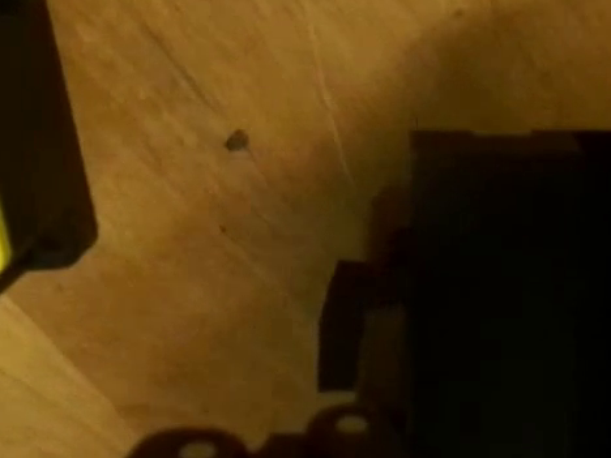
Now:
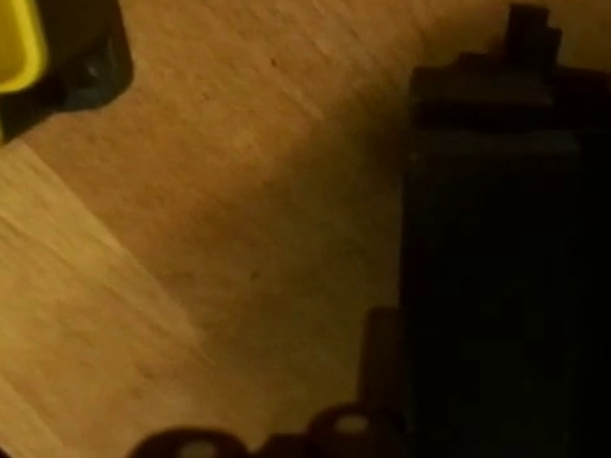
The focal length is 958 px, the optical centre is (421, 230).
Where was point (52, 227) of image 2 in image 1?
[23, 361]
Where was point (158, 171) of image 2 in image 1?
[119, 317]
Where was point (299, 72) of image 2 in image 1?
[246, 239]
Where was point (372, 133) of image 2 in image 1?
[311, 294]
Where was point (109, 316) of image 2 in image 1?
[72, 440]
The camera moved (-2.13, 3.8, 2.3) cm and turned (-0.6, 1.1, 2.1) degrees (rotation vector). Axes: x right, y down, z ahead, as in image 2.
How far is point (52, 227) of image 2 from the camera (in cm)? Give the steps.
In image 1: (23, 361)
Lens distortion: small
With the camera's turn undone = (23, 361) rotated by (0.6, -1.1, -2.1) degrees = (7, 367)
Disparity in y = 367 - 227 = 140 px
Pixels from centre = 367 - 230 = 137 px
Depth = (focal length * move down - pixels from centre * move ahead) / disparity = (958 * 3.8 - 137 * 2.3) / 140 = (3640.4 - 315.1) / 140 = 3325.3 / 140 = 23.8 cm
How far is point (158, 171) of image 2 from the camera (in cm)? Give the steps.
In image 1: (119, 317)
Lens distortion: small
With the camera's turn undone = (119, 317) rotated by (0.6, -1.1, -2.1) degrees = (102, 319)
Disparity in y = 319 - 171 = 148 px
Pixels from centre = 319 - 230 = 89 px
Depth = (focal length * move down - pixels from centre * move ahead) / disparity = (958 * 3.8 - 89 * 2.3) / 148 = (3640.4 - 204.7) / 148 = 3435.7 / 148 = 23.2 cm
